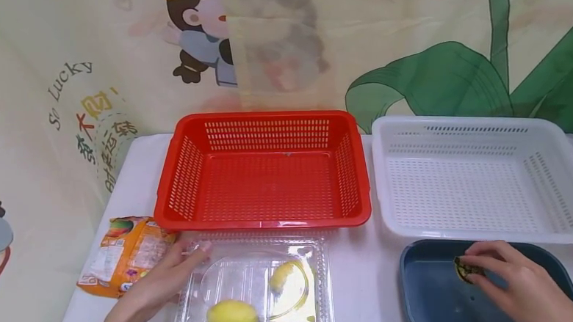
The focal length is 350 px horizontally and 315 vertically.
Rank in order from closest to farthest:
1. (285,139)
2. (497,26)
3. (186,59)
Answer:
(497,26) < (186,59) < (285,139)

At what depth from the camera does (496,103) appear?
67.8 centimetres

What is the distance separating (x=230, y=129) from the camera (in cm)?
71.0

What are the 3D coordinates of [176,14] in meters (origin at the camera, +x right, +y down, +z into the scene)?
(-0.173, -0.257, 0.540)

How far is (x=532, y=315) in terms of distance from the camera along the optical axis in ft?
1.28

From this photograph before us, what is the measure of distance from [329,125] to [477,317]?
434 mm

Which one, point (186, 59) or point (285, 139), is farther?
point (285, 139)

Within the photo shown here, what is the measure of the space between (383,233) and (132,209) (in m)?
0.47

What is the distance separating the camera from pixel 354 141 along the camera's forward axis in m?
0.63

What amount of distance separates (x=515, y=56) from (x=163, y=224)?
0.66 meters

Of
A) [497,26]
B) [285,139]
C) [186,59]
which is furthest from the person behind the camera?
[285,139]

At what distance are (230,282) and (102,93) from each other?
0.52 m

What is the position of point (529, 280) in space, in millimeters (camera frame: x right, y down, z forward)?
(282, 154, 404)

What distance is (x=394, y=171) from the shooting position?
0.71 meters

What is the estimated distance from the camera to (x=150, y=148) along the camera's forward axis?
76.7cm

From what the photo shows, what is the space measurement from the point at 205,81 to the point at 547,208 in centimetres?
67.7

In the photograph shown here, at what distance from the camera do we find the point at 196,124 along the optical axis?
67.5cm

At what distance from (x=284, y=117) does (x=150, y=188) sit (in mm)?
306

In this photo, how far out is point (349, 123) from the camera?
0.67m

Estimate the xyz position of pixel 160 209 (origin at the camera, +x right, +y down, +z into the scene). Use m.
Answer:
(-0.202, 0.086, 0.559)

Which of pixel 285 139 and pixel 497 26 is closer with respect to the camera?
pixel 497 26

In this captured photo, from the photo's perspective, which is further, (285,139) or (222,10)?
(285,139)

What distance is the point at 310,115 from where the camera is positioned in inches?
26.82
